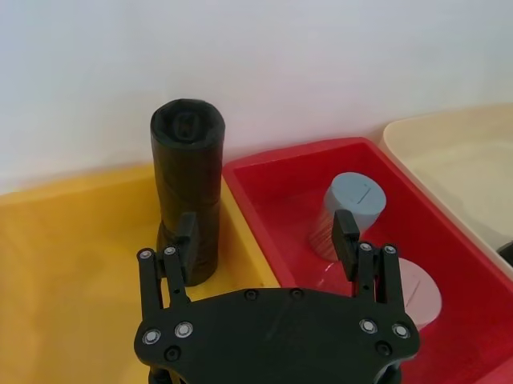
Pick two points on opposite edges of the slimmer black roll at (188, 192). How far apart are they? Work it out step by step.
Real size ≈ 4.1 cm
Opposite edges: (158, 192), (220, 192)
Apparent size = 220 - 158 = 62 px
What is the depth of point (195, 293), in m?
0.28
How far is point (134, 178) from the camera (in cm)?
27.0
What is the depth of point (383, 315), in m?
0.11
